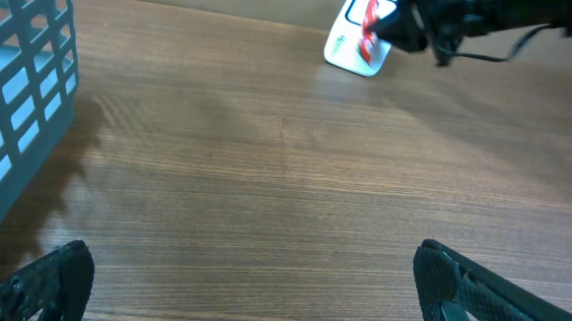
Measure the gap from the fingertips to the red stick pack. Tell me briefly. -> Approximately 43.9 centimetres.
